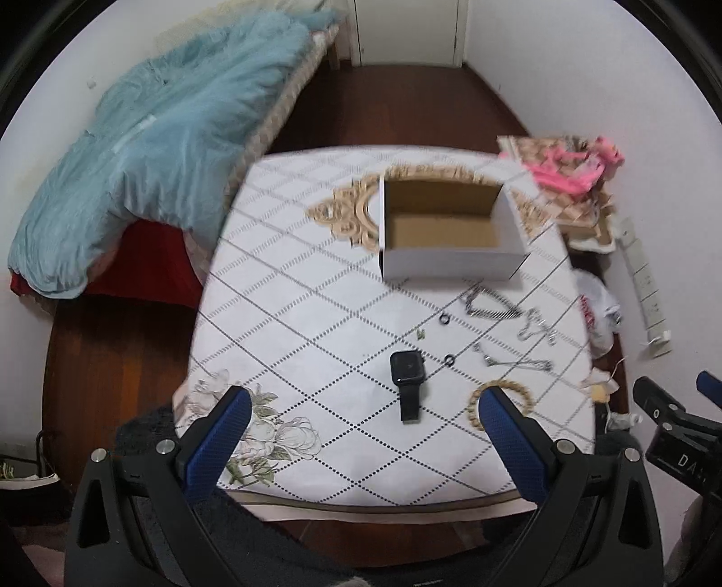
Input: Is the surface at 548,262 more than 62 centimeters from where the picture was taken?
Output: No
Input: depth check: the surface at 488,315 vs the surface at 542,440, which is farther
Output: The surface at 488,315
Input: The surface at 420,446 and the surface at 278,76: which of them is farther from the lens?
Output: The surface at 278,76
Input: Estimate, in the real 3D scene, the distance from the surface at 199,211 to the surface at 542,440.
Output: ~49.1 centimeters
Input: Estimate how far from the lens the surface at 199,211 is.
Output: ~37.6 centimeters
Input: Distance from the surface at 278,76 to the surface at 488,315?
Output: ~81.3 centimeters
